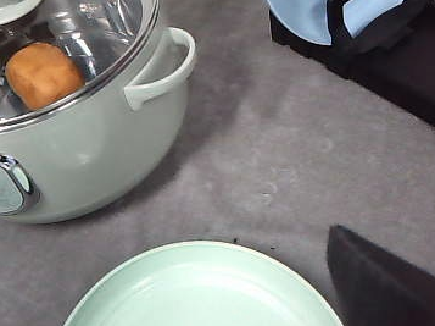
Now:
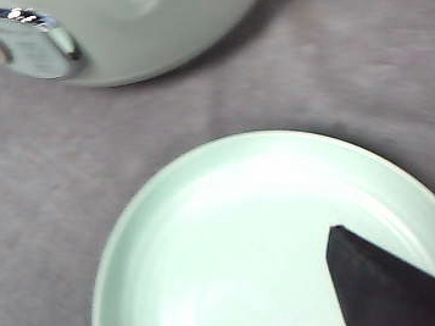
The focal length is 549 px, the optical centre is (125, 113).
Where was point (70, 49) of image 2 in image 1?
[25, 184]
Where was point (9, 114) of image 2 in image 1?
out of view
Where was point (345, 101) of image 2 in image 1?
[239, 223]
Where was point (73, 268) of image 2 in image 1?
out of view
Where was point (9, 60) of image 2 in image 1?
out of view
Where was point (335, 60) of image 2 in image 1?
[229, 193]
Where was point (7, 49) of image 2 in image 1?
out of view
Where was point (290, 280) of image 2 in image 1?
out of view
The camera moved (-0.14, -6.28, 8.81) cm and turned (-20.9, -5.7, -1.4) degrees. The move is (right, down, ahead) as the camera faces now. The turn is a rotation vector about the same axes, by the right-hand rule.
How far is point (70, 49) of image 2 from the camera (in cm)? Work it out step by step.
In image 1: (25, 184)
Lens distortion: small
Without the rotation = (25, 184) rotated by (20.9, 5.7, 1.4) degrees = (80, -21)
Shift in y = -21 - 49 = -70 px
Pixels from centre = -21 - 113 = -134 px
Depth = (focal length × move down - pixels from centre × move ahead) / shift = (549 × (-6.28) - (-134) × 8.81) / (-70) = (-3447.72 - (-1180.54)) / (-70) = -2267.18 / (-70) = 32.4 cm
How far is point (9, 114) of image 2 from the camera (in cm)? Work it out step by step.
In image 1: out of view, so can't triangulate
Depth ≈ 42.0 cm
